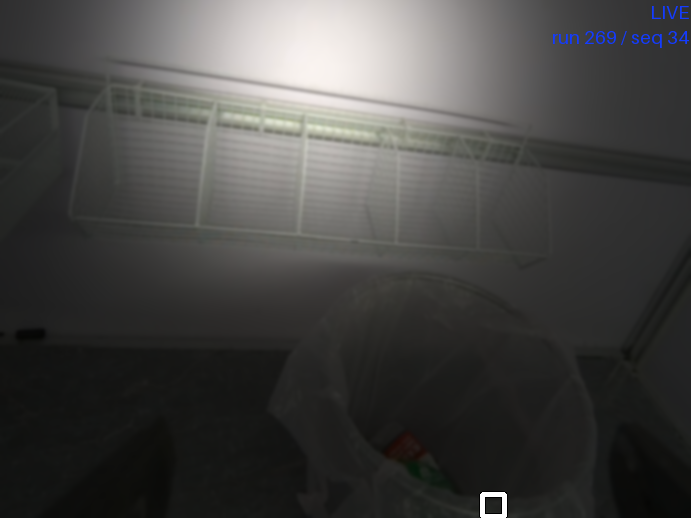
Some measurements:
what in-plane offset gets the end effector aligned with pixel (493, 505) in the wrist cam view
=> Just 8.3cm to the right and 23.6cm down.
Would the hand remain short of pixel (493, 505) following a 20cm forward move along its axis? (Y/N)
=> N
